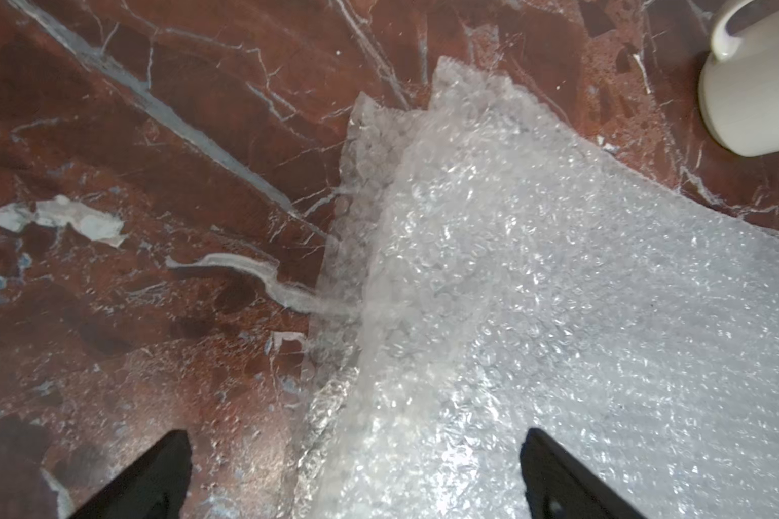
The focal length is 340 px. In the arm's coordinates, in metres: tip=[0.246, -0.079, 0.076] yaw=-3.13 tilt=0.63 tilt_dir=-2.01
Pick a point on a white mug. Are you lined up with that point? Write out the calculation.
White mug: at (756, 70)
Going straight down, the gripper lands at: (311, 381)
Offset right in the picture ~ 0.273 m
Offset up in the picture ~ 0.165 m
Picture right, in the arm's axes = (cos(yaw), sin(yaw)) = (cos(-3.13), sin(-3.13)) = (-1.000, -0.012)
Picture up, in the arm's axes = (-sin(yaw), cos(yaw)) = (0.012, -1.000)
Move = offset right * picture right + offset up * picture up = 0.273 * (-1.000, -0.012) + 0.165 * (0.012, -1.000) = (-0.271, -0.168) m
New position = tip + move = (0.246, -0.079) + (-0.271, -0.168) = (-0.025, -0.247) m
Distance to move = sqrt((-0.271)**2 + (-0.168)**2) = 0.319 m
Lined up (within 0.02 m)? 0.319 >= 0.02, so no
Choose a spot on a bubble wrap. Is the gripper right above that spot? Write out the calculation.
Bubble wrap: at (574, 304)
Going straight down, the gripper lands at: (311, 381)
Offset right in the picture ~ 0.157 m
Offset up in the picture ~ 0.030 m
Picture right, in the arm's axes = (cos(yaw), sin(yaw)) = (cos(-3.13), sin(-3.13)) = (-1.000, -0.012)
Picture up, in the arm's axes = (-sin(yaw), cos(yaw)) = (0.012, -1.000)
Move = offset right * picture right + offset up * picture up = 0.157 * (-1.000, -0.012) + 0.030 * (0.012, -1.000) = (-0.157, -0.032) m
New position = tip + move = (0.246, -0.079) + (-0.157, -0.032) = (0.089, -0.111) m
Distance to move = sqrt((-0.157)**2 + (-0.032)**2) = 0.160 m
Lined up (within 0.02 m)? 0.160 >= 0.02, so no
